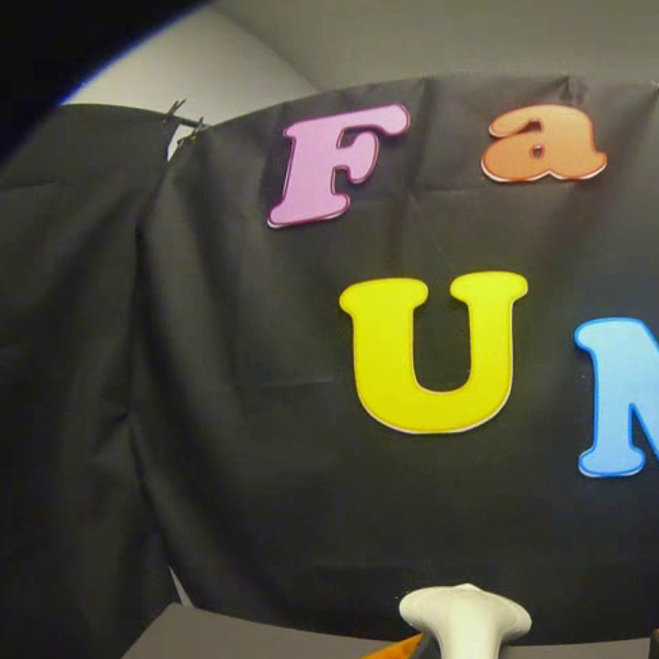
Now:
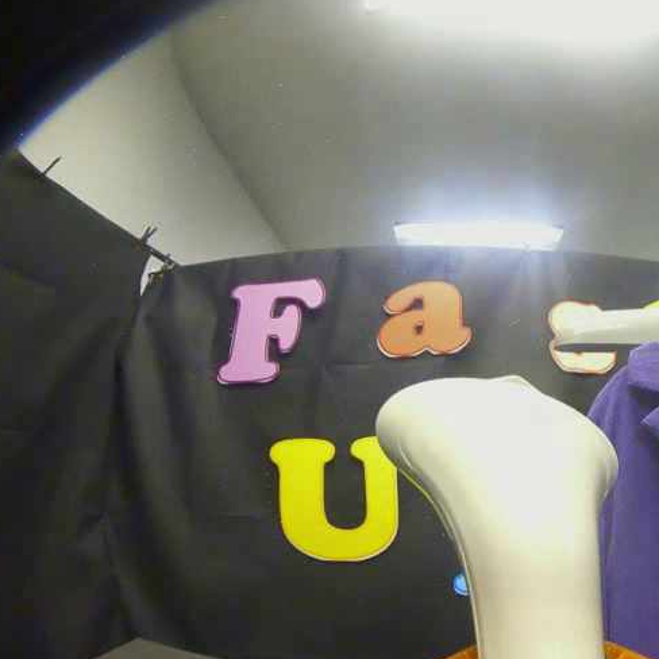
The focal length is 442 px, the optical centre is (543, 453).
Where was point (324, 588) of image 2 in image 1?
[414, 470]
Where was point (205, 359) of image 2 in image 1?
[252, 205]
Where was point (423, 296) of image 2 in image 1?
[540, 119]
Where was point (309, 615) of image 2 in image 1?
[396, 508]
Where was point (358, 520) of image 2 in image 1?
[459, 379]
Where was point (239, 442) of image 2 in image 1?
[299, 294]
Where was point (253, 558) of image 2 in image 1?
[318, 438]
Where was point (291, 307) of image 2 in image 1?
[364, 135]
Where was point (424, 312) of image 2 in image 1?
[543, 135]
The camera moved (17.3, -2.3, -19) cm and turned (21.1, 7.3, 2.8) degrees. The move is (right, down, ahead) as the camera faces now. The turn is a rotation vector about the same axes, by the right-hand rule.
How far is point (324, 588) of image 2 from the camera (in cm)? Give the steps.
Same point in image 1: (414, 470)
Lens distortion: too large to triangulate
Depth by eye ≈ 83.0 cm
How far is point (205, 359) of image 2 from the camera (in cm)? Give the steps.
Same point in image 1: (252, 205)
Lens distortion: too large to triangulate
Depth by eye ≈ 81.1 cm
